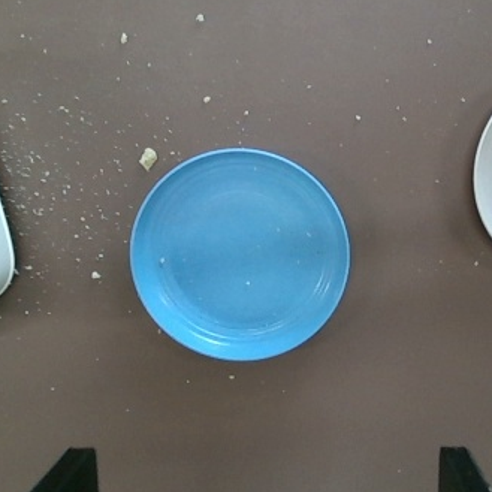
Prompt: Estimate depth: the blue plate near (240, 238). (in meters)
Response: That's 0.541 meters.

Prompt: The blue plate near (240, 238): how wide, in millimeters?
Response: Around 198 millimeters across.

